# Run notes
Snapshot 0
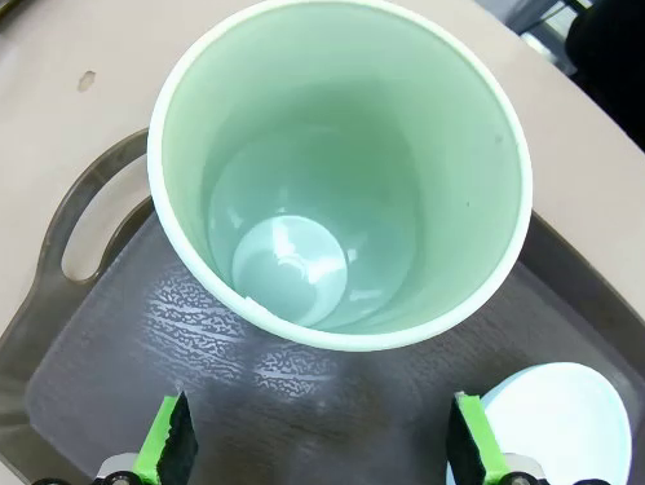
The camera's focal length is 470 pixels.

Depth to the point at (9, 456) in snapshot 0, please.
0.188 m.

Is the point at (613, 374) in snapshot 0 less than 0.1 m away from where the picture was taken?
No.

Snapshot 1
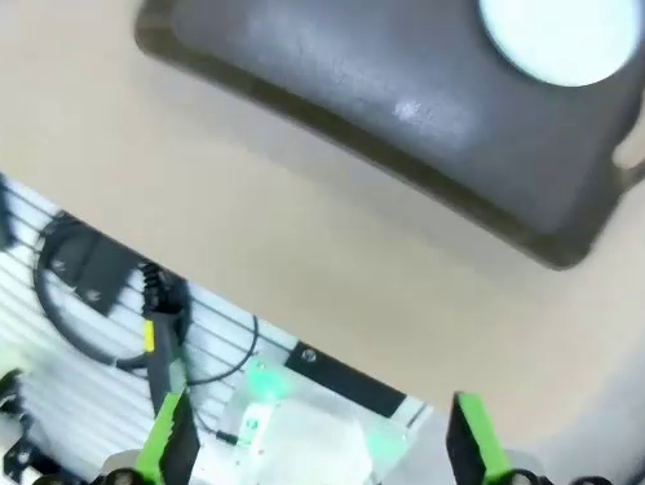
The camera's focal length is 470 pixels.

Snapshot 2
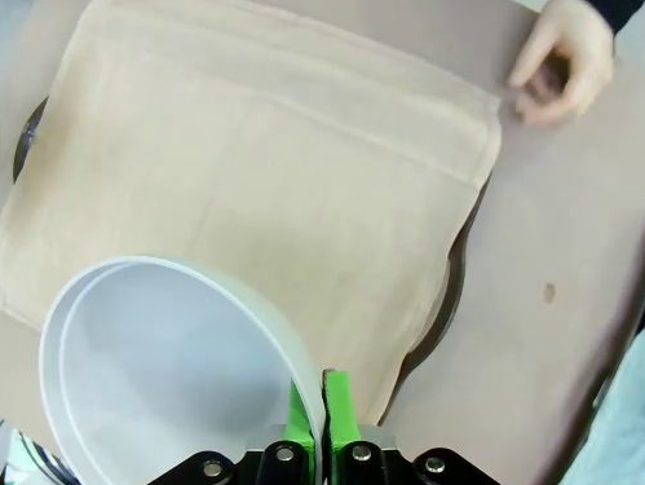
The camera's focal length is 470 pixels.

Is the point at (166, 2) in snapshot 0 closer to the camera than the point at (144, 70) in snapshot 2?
Yes.

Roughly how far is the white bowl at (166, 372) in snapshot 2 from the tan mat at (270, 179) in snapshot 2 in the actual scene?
0.243 m.

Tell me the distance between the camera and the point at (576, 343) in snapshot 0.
0.273 m.

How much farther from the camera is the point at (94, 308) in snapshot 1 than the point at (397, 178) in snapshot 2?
0.186 m.

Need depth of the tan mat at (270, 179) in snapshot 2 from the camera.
0.385 m.

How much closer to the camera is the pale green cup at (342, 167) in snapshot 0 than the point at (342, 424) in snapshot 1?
0.368 m.

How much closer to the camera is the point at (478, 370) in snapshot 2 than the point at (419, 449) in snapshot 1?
1.093 m.

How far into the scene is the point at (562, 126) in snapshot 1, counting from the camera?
0.329 m.

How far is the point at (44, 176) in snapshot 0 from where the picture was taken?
0.249 m.

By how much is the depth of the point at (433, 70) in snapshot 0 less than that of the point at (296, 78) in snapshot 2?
0.263 m.

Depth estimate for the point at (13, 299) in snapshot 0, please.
0.230 m.

